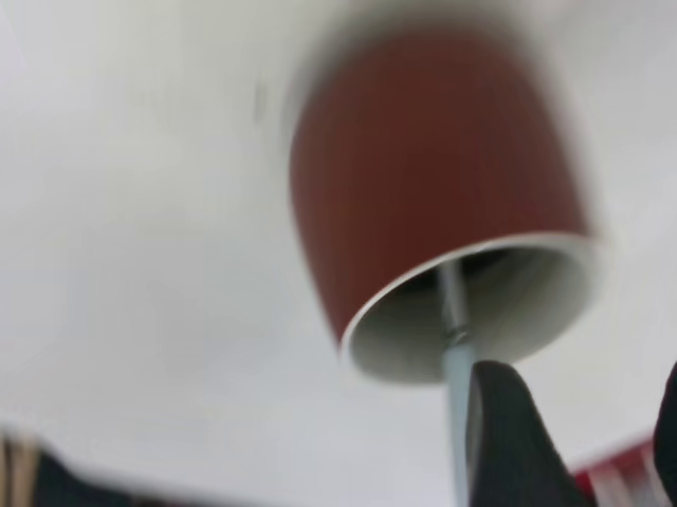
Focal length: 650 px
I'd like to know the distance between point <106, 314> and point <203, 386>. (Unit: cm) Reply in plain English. ~10.9 cm
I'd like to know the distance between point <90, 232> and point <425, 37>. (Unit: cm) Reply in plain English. ~16.4 cm
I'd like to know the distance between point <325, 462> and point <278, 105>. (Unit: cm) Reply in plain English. ~41.8 cm
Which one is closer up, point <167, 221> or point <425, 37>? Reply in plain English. Point <425, 37>, I think.
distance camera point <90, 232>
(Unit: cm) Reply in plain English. It's roughly 28.4 cm from the lens.
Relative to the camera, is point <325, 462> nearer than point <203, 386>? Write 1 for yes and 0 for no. 0
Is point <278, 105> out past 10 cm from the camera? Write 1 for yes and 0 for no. 1
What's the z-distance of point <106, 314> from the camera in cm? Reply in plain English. 33.5 cm.
